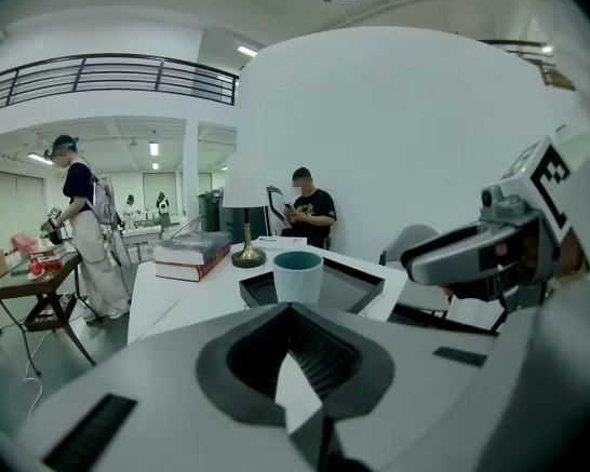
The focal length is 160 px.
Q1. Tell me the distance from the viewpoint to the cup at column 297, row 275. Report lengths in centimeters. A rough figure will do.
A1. 22 centimeters.

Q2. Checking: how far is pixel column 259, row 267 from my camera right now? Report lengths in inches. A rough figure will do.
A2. 22 inches.

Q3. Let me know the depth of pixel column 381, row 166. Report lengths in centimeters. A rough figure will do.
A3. 118 centimeters.

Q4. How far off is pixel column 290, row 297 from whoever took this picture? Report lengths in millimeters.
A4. 236 millimeters.

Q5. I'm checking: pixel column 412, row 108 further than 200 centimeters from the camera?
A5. No.

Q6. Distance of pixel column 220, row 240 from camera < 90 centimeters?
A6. Yes.

